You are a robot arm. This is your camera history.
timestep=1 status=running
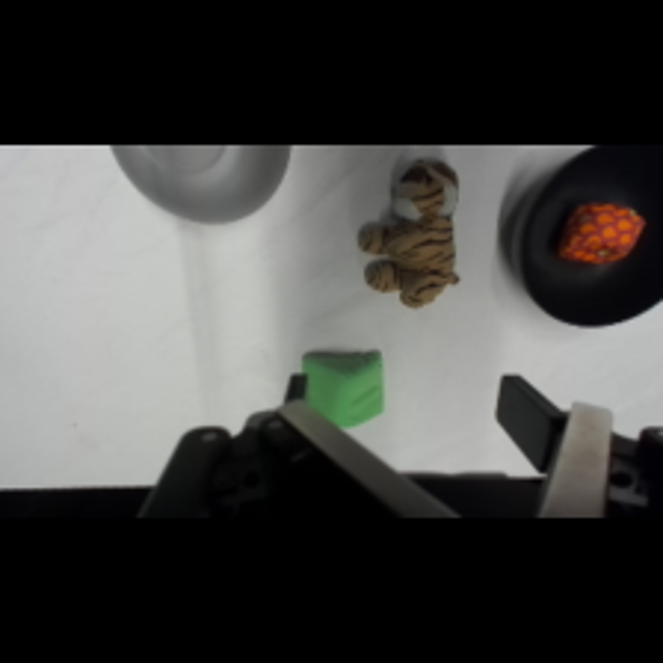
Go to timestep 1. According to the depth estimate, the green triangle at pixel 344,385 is 41 cm from the camera.
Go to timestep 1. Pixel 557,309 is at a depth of 39 cm.
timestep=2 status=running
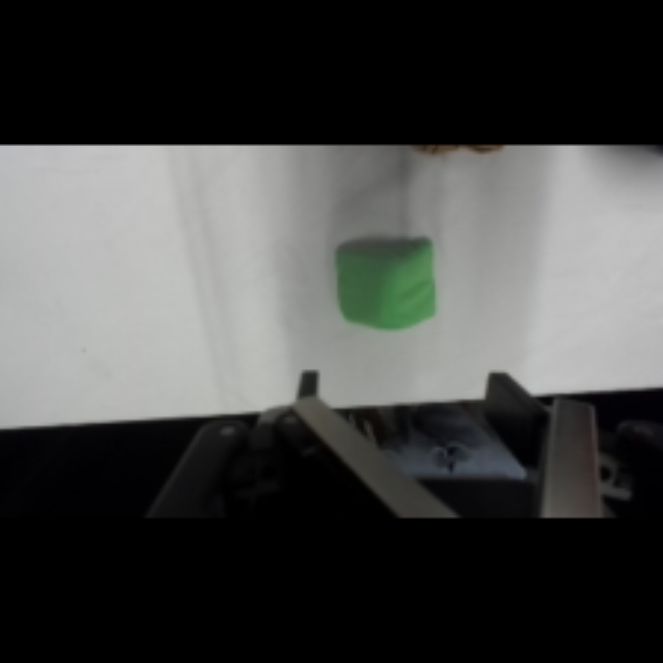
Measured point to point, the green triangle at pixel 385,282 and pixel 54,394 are 42 cm apart.
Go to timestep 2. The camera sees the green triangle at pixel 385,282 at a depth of 34 cm.
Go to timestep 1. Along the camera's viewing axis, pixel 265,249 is 40 cm out.
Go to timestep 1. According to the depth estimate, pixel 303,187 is 38 cm from the camera.
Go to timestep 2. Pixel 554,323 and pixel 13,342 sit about 61 cm from each other.
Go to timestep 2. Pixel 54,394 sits 43 cm from the camera.
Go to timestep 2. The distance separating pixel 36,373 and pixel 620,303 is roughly 67 cm.
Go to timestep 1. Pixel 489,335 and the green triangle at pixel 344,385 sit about 19 cm from each other.
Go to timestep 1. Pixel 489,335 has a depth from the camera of 44 cm.
